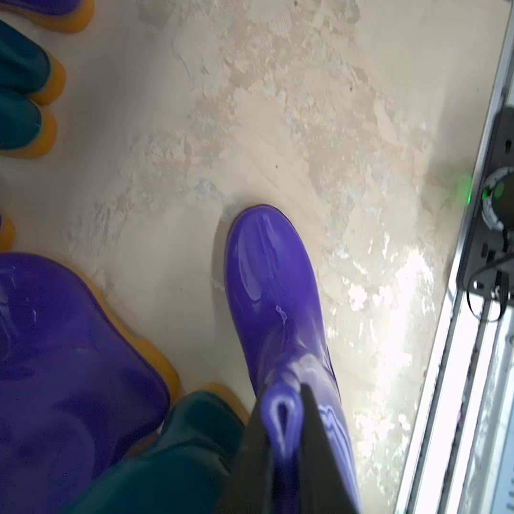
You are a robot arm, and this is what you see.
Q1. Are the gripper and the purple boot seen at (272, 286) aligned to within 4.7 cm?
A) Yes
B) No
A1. B) No

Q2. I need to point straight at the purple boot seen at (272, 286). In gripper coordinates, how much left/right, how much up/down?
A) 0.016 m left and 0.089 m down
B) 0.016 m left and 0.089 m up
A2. A) 0.016 m left and 0.089 m down

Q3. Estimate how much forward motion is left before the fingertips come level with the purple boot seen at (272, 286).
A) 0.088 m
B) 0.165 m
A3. B) 0.165 m

